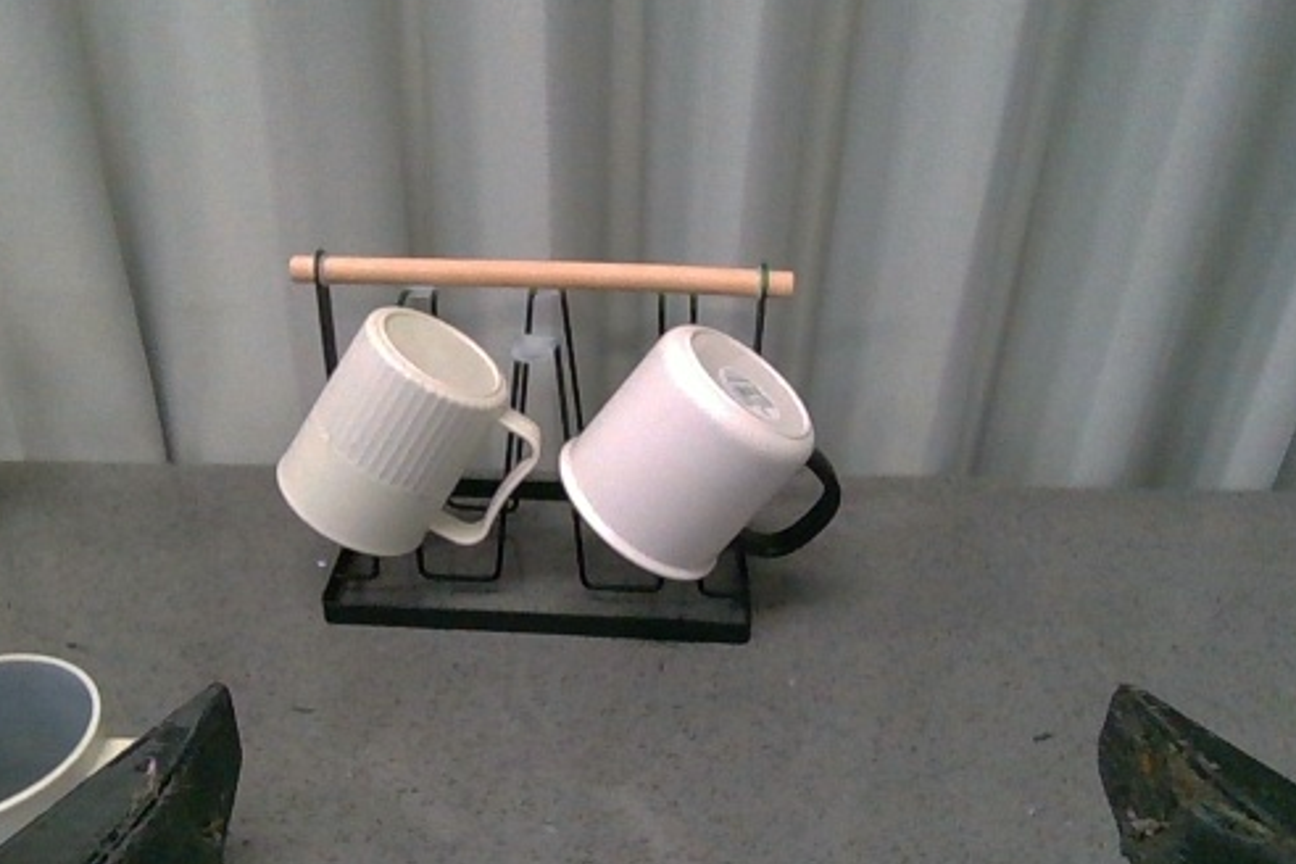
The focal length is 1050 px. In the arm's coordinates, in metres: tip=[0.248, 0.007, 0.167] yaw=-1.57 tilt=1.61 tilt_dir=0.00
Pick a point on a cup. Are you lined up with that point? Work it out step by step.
Cup: pixel (412, 404)
Going straight down, the gripper lands: below the image
Offset right in the image ≈ -0.079 m
Offset up in the image ≈ 0.348 m
Image right, in the arm's axes = (cos(yaw), sin(yaw)) = (cos(-1.57), sin(-1.57)) = (0.001, -1.000)
Image up, in the arm's axes = (-sin(yaw), cos(yaw)) = (1.000, 0.001)
Move = offset right × image right + offset up × image up = -0.079 × (0.001, -1.000) + 0.348 × (1.000, 0.001) = (0.348, 0.079) m
Goal = tip + move = (0.248, 0.007) + (0.348, 0.079) = (0.596, 0.086) m
Length of the move = √(0.348² + 0.079²) = 0.357 m
Lined up (within 0.02 m)? 0.357 ≥ 0.02, so no
